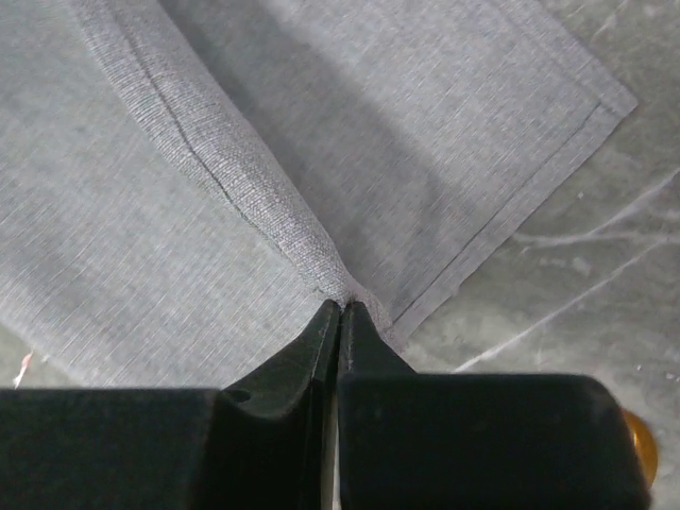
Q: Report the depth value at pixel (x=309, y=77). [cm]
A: 19.1 cm
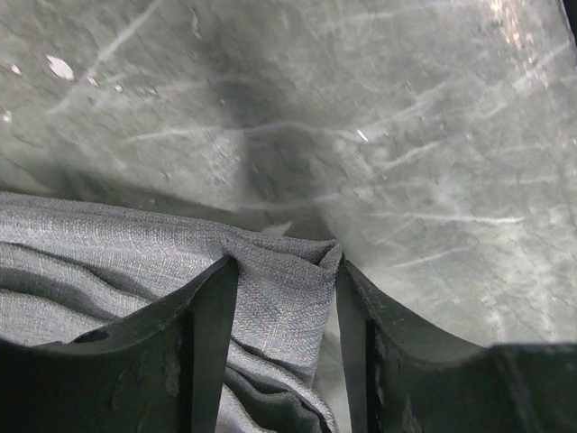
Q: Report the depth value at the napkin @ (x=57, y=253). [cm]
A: 14.9 cm
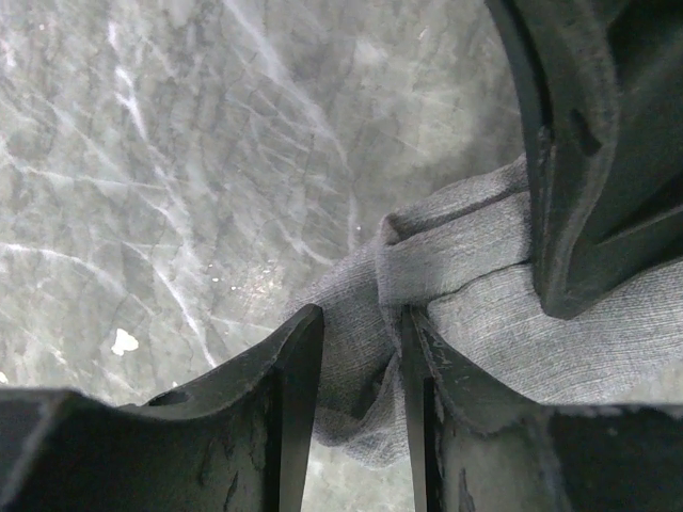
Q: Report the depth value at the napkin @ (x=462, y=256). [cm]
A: 13.2 cm
